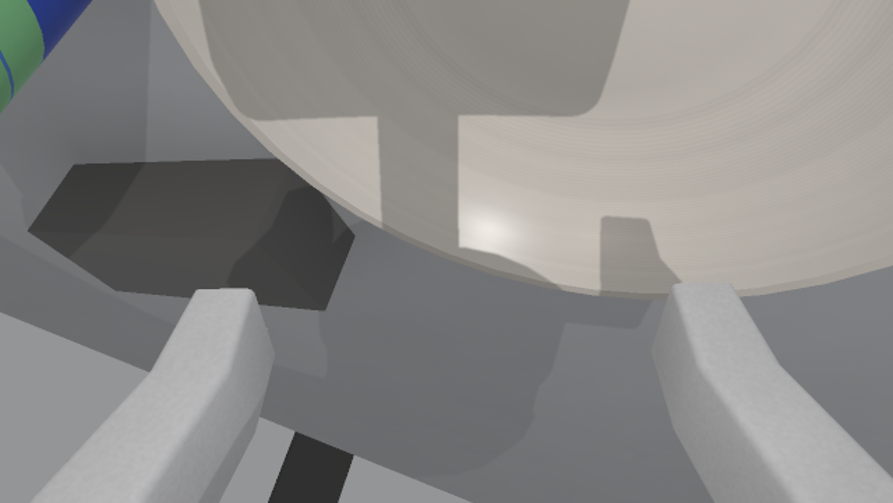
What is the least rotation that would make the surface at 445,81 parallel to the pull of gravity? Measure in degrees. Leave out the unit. 64
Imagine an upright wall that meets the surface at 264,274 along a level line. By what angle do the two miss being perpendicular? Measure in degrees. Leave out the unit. 0
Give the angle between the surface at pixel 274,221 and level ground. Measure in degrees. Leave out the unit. 90
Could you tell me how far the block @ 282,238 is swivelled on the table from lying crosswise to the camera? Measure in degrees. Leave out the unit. 21
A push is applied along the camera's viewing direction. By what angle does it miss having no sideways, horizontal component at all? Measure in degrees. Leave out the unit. 61
